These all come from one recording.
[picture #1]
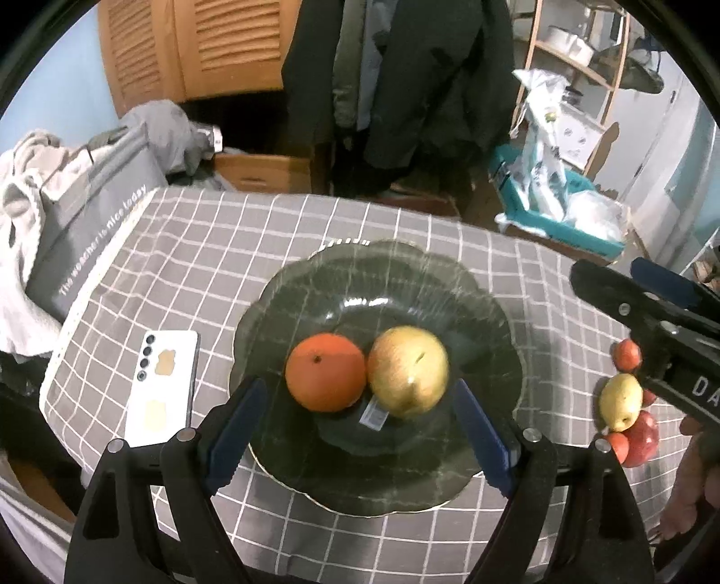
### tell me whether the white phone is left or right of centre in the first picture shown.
left

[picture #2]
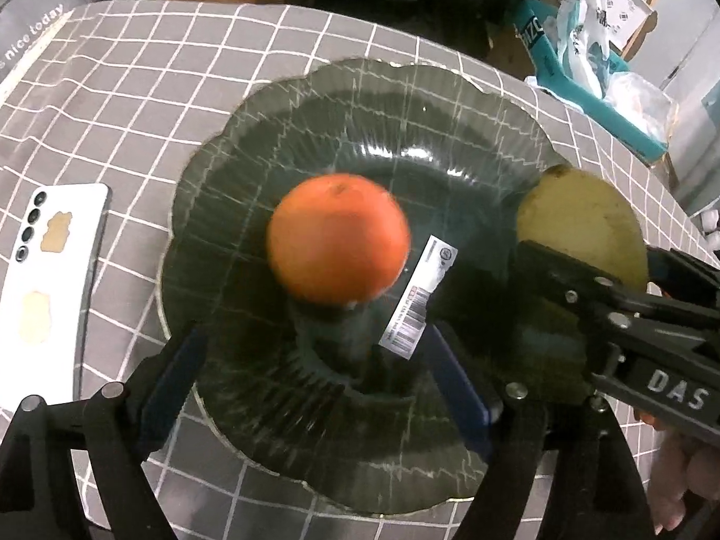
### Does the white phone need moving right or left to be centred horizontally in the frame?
right

